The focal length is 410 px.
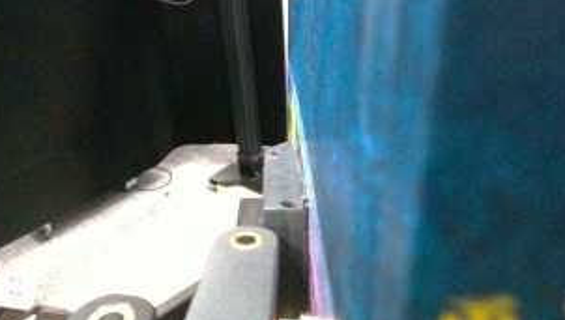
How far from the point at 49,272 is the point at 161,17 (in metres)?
1.03

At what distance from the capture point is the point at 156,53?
1.58m

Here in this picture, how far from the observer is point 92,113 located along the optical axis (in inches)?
58.45

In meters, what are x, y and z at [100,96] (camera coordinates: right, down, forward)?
(-0.670, -0.234, 1.480)

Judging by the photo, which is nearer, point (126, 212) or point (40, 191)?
point (40, 191)

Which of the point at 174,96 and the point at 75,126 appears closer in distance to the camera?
the point at 75,126

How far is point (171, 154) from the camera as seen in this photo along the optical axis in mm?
2159

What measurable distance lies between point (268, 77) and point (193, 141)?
0.50 metres

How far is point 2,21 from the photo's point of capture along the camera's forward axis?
1153 mm

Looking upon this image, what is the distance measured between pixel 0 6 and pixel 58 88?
30.0 centimetres

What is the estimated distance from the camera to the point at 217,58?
1.66m

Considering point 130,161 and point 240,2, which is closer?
point 240,2

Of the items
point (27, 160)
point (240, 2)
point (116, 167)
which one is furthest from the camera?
point (116, 167)

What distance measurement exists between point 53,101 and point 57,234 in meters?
0.61

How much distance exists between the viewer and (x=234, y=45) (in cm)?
157.5

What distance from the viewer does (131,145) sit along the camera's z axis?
1.67 metres

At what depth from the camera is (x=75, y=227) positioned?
5.561 feet

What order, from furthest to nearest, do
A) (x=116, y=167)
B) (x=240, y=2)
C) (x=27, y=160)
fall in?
1. (x=116, y=167)
2. (x=240, y=2)
3. (x=27, y=160)

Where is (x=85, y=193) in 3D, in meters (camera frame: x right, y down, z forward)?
(-0.779, 0.133, 1.597)

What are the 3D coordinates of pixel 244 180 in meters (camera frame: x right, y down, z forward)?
(-0.176, 0.094, 1.885)

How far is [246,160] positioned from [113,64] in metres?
0.68

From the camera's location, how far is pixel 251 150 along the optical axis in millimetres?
1800

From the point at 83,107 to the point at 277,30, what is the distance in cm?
76.8
